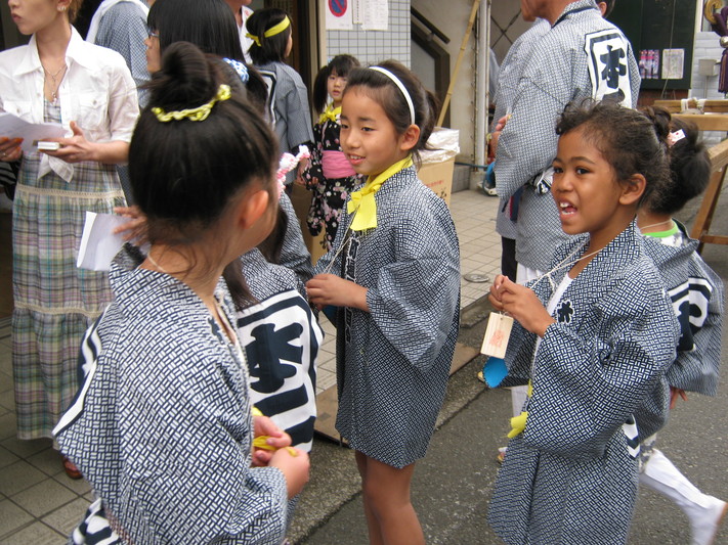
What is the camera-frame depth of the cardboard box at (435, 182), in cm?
510.9
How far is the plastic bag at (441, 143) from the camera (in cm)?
514.8
